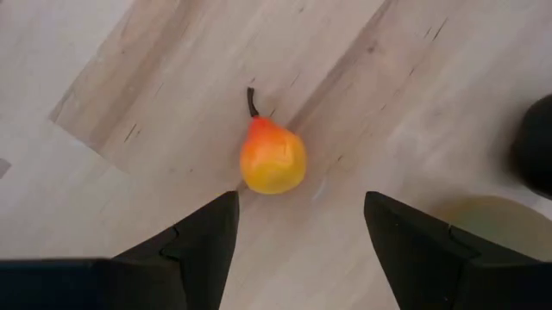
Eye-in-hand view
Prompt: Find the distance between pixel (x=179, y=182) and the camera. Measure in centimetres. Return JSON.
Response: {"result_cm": 14.3}

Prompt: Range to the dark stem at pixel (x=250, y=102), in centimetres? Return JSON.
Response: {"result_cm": 13.9}

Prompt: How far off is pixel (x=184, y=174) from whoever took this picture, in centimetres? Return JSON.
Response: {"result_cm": 14.2}

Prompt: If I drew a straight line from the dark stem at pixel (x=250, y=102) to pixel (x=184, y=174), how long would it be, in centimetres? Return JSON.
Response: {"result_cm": 5.0}

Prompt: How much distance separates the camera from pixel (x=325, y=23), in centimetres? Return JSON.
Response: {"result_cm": 13.7}

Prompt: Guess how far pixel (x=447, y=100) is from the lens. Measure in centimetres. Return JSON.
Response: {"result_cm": 14.7}

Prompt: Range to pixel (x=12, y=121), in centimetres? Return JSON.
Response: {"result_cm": 13.3}

